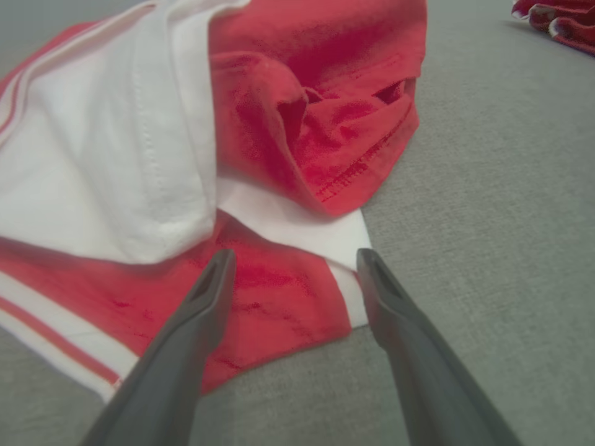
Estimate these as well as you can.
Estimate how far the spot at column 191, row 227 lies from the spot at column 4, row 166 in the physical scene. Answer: The distance is about 8.6 cm.
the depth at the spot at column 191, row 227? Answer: Approximately 10.3 cm.
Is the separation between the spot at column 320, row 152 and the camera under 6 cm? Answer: nope
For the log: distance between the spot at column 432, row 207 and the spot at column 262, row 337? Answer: Close to 9.8 cm.
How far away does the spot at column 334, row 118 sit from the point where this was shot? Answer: Estimated at 13.7 cm.
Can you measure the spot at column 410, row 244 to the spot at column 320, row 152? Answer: About 5.6 cm, straight-line.
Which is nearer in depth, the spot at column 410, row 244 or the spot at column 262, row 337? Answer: The spot at column 262, row 337.
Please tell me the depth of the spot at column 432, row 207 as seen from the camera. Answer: Close to 14.3 cm.
